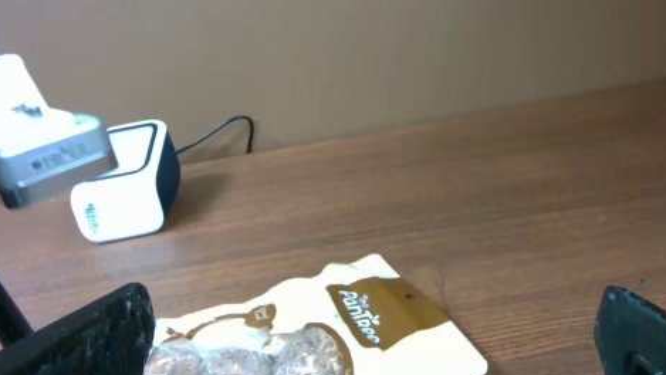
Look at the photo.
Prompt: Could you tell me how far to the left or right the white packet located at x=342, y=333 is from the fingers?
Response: Left by 0.021 meters

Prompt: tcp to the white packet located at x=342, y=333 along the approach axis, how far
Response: Approx. 0.142 meters

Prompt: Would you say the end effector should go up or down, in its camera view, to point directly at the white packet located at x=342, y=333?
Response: Down

